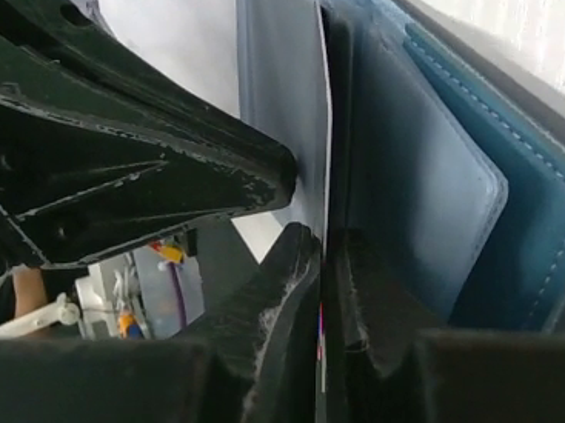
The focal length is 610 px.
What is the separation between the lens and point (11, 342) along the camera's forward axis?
3.5cm

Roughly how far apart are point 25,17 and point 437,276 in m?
0.129

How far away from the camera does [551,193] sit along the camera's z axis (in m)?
0.094

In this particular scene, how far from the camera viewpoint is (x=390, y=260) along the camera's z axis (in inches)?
5.78

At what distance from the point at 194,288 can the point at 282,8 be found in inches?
13.65

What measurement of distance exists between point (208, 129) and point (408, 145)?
0.220ft

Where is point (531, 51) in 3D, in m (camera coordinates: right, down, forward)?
(0.043, -0.027, 0.098)

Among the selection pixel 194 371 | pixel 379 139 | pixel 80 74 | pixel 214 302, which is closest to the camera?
pixel 194 371

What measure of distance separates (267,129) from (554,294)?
0.125m

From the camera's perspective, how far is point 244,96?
22.2 cm

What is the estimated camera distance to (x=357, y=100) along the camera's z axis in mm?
148

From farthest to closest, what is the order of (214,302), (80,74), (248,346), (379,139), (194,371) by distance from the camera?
(214,302)
(80,74)
(379,139)
(248,346)
(194,371)

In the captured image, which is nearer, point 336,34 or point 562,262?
point 562,262

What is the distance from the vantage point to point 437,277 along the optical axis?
12.5cm

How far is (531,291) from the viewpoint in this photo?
0.104m

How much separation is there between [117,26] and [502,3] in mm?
488

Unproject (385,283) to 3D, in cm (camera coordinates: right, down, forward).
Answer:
(1.7, 1.2, 10.1)

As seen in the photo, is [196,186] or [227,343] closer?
[227,343]

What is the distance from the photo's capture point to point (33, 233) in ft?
0.630

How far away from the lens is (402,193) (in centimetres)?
13.5

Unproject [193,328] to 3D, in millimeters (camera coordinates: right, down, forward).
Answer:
(-12, 16, 86)

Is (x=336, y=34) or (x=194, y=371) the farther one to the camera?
(x=336, y=34)

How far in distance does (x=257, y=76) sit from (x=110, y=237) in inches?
2.79
